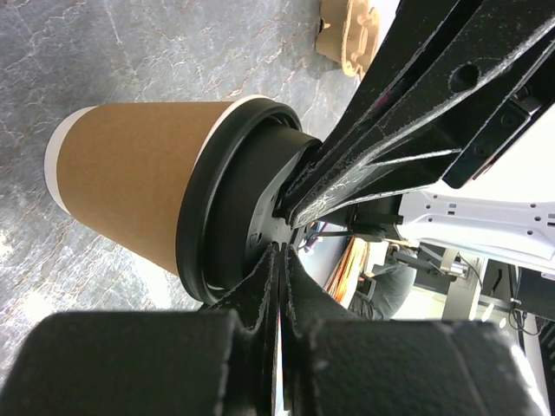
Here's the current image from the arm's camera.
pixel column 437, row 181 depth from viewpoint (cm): 16.3
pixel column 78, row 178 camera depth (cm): 14.0
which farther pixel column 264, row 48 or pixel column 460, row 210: pixel column 460, row 210
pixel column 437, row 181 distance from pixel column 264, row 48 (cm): 21.9
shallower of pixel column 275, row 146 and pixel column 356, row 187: pixel column 275, row 146
